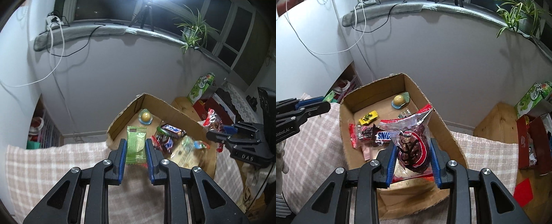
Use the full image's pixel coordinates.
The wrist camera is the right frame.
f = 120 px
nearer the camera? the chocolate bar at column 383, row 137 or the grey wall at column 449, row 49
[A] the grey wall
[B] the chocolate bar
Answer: [B] the chocolate bar
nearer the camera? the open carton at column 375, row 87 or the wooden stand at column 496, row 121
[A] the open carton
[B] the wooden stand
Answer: [A] the open carton
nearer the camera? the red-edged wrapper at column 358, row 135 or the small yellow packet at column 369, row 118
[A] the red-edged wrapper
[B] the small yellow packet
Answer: [A] the red-edged wrapper
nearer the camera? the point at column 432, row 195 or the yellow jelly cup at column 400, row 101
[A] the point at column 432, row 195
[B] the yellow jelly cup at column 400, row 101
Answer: [A] the point at column 432, row 195
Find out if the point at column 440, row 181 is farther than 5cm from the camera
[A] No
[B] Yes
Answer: [B] Yes
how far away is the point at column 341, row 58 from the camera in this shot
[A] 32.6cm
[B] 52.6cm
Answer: [B] 52.6cm
